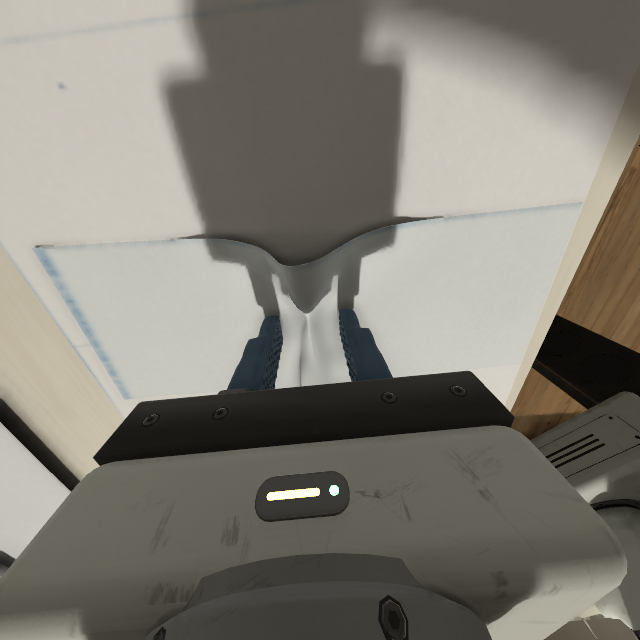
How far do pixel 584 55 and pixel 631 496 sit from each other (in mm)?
584

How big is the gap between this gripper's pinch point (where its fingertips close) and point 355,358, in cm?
6.2

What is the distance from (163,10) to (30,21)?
0.189 ft

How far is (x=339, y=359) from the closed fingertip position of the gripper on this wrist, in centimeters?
3.6

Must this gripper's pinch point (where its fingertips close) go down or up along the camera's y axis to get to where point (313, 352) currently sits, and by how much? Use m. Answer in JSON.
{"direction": "down", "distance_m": 0.019}

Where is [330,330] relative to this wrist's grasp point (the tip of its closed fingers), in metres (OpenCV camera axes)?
(0.014, 0.004, 0.004)

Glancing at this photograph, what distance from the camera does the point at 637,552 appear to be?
0.321 metres

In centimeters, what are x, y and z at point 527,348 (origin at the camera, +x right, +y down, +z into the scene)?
(17.4, 2.4, 19.5)

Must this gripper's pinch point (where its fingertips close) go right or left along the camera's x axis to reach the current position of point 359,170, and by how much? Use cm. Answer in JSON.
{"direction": "right", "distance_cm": 2.9}

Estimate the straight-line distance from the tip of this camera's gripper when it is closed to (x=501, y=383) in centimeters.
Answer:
18.7

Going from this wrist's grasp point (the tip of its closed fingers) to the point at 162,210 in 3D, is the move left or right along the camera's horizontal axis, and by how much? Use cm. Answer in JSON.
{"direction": "left", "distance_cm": 8.5}

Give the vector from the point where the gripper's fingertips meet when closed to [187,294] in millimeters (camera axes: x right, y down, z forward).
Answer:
(-84, -21, -5)

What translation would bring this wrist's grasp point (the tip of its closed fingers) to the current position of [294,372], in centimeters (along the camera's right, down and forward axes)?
(-1.3, 3.8, 2.0)

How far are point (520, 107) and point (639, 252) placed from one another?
1.692m

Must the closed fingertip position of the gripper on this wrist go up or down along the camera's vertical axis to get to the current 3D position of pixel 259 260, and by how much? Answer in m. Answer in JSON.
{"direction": "up", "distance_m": 0.038}

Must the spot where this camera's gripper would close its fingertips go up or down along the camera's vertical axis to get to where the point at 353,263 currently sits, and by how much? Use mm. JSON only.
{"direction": "up", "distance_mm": 38}

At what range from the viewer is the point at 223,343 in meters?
0.178

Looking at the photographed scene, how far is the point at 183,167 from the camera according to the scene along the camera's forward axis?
126mm

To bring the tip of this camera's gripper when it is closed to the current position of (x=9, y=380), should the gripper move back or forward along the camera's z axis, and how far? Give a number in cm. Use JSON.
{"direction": "forward", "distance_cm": 2.3}

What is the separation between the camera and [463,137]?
12.5 centimetres
